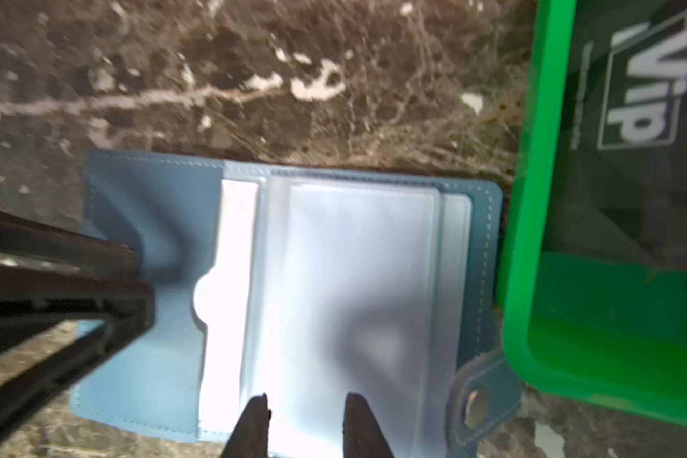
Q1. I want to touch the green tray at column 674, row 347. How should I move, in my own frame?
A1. right by 11 cm / up by 1 cm / forward by 2 cm

